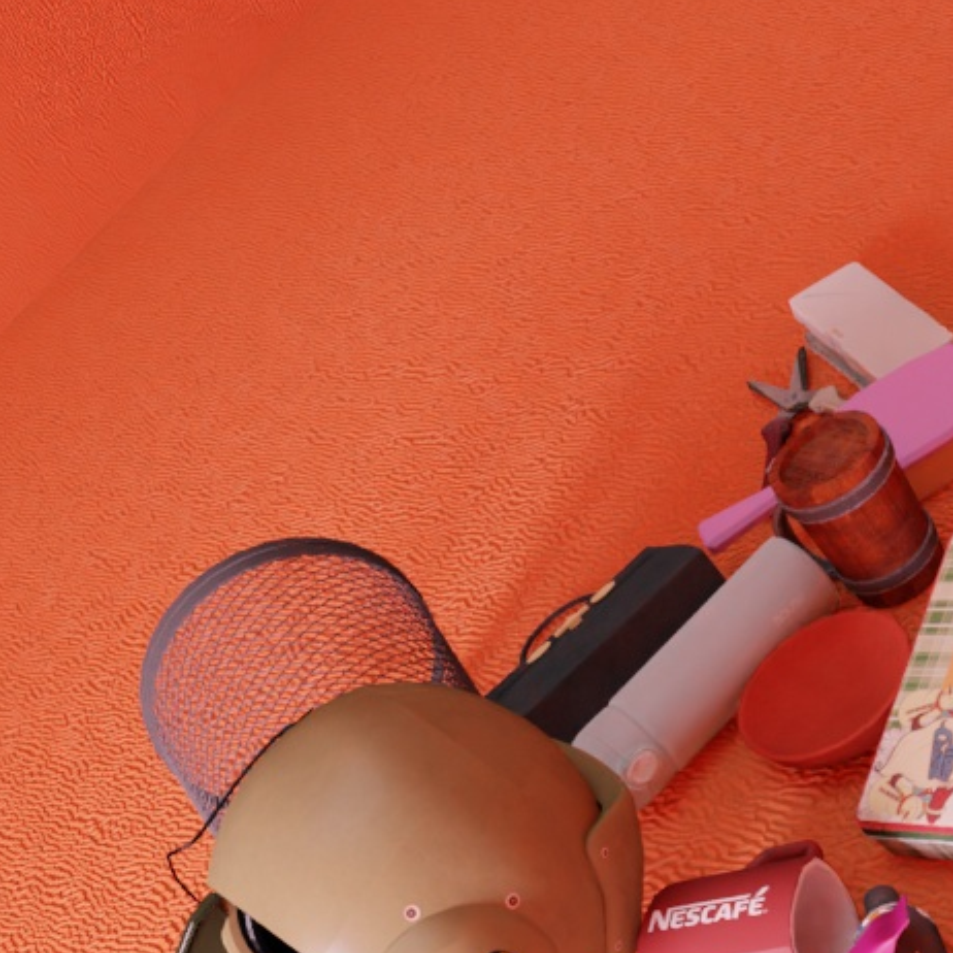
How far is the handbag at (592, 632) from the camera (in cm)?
135.5
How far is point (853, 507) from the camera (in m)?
1.200
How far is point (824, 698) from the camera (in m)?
1.160
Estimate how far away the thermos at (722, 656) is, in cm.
124.0
